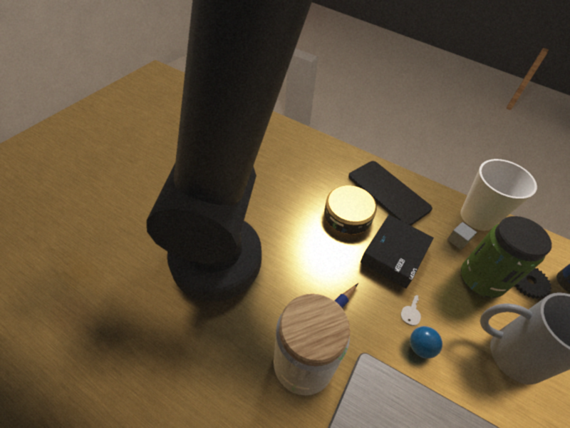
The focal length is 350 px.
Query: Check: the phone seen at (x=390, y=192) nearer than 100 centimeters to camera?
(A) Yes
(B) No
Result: A
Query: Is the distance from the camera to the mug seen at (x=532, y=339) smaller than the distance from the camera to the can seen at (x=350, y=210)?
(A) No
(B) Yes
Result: B
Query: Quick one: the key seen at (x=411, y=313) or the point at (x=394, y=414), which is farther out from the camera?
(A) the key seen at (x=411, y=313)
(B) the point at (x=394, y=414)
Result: A
